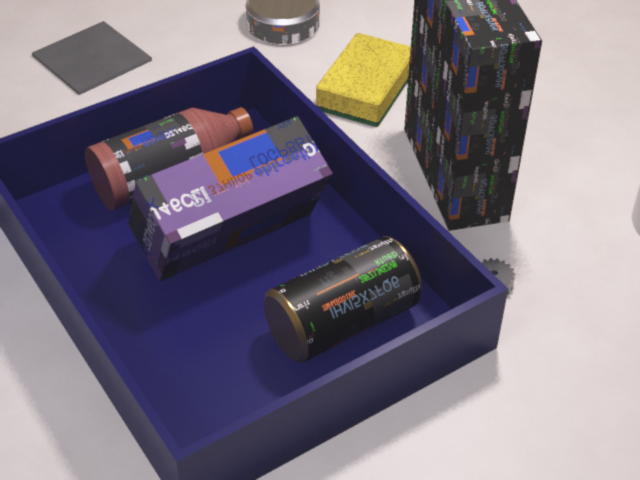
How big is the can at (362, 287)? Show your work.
Actual size ≈ 13.3 cm
Opposite edges: (272, 333), (414, 262)
Size in pixels = sqrt((414 - 272)^2 + (333 - 262)^2) = 159 px
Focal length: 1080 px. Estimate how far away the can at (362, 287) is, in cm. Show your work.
Distance from the camera = focal length * actual size / size in pixels = 1080 * 13.3 / 159 = 90.3 cm
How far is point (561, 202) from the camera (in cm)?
104.9
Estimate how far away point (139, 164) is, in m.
1.000
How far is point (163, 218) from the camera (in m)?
0.899
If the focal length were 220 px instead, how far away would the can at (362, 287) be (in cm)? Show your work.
Distance from the camera = focal length * actual size / size in pixels = 220 * 13.3 / 159 = 18.4 cm
